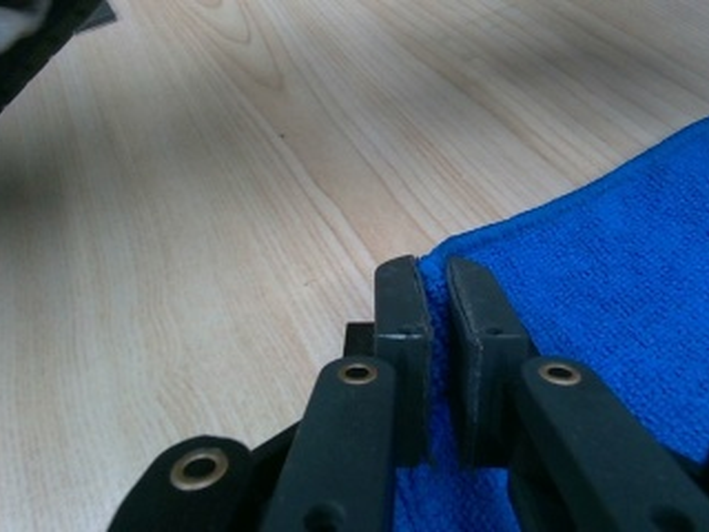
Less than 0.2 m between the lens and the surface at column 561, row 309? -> Yes.
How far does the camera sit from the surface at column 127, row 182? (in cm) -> 17.6
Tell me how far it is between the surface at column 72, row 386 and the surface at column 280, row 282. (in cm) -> 6.1
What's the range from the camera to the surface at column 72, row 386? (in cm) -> 13.4
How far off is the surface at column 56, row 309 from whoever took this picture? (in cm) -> 14.9
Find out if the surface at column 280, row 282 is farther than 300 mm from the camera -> No.
